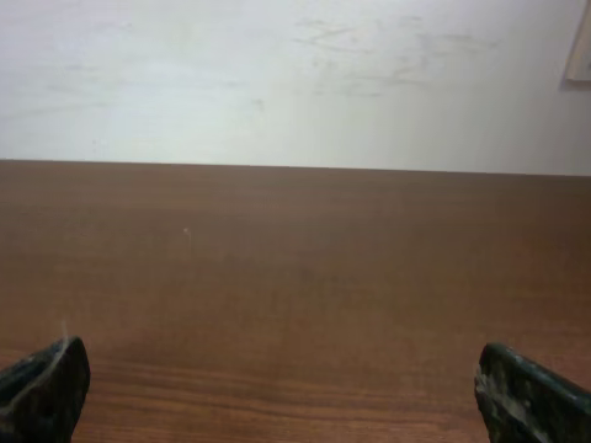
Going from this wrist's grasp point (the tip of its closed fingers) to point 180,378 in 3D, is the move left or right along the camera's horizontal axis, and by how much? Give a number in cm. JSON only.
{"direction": "left", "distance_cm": 8.2}

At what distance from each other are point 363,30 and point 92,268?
44.0 cm

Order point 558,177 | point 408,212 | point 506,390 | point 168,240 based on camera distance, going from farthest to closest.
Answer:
point 558,177
point 408,212
point 168,240
point 506,390

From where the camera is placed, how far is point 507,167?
0.613m

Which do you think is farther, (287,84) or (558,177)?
(558,177)

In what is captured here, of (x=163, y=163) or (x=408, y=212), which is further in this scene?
(x=163, y=163)

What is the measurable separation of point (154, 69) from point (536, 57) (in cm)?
52.2

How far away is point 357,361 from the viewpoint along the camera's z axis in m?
0.306

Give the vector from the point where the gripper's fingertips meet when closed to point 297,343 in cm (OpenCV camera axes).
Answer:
(0.4, 6.4, 22.6)

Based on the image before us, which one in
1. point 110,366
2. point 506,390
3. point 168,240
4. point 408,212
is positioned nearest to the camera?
point 506,390

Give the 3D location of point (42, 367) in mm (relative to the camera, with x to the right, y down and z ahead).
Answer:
(-49, 28, 76)

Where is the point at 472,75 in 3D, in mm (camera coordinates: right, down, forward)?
(241, -200, 549)

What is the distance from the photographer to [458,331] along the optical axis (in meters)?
0.335

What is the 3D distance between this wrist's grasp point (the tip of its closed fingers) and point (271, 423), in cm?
19.3

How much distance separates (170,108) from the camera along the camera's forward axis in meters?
0.591

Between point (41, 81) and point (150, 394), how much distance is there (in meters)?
0.524

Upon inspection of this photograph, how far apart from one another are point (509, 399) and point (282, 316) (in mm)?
272

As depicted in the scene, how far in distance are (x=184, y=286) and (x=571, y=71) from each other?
56.4cm

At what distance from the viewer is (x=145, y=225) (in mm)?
472

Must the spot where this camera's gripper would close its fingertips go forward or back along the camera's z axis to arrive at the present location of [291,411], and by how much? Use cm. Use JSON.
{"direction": "forward", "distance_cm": 17.4}

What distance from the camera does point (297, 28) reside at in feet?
1.737

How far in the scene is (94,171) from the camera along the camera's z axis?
605mm

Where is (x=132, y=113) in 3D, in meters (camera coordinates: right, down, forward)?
(-0.247, -0.163, 0.597)

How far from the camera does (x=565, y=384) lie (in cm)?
7.3

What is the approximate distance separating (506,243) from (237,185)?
0.351 m

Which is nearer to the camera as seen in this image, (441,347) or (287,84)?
(441,347)

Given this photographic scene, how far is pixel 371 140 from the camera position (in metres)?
0.602
